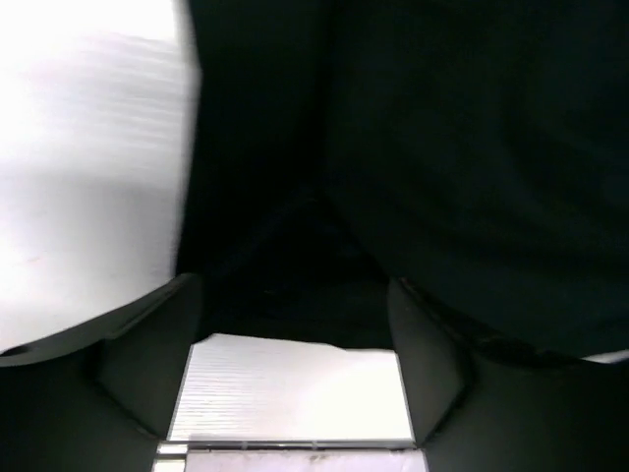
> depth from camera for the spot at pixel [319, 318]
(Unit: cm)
21.9
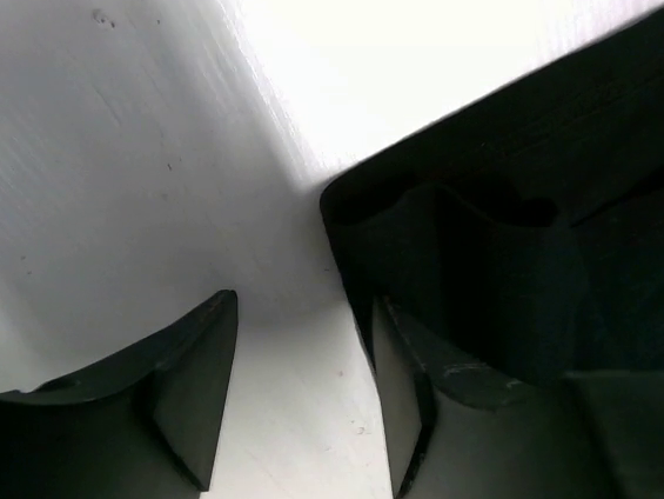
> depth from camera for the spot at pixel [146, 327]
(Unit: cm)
14.9
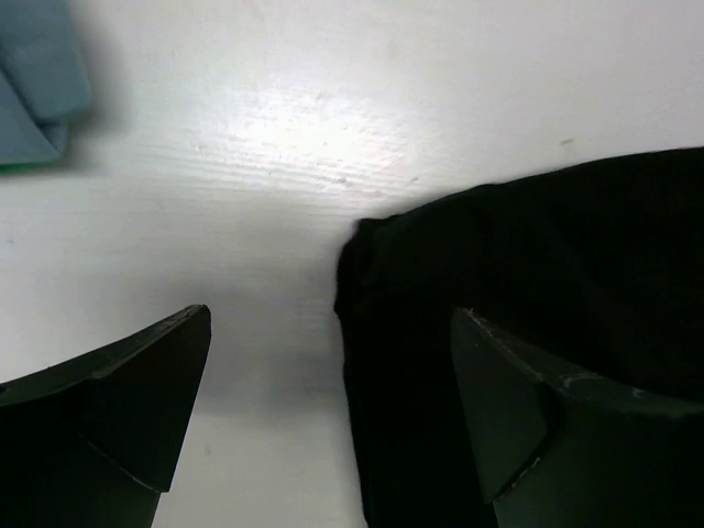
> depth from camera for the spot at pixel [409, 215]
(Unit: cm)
22.8
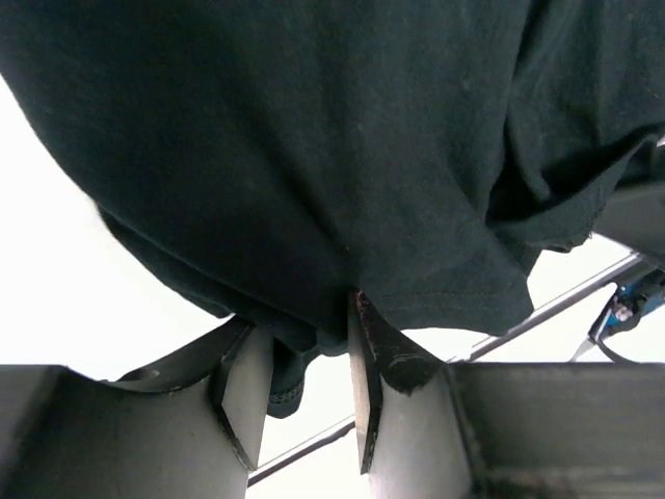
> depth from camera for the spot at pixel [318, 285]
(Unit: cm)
13.5
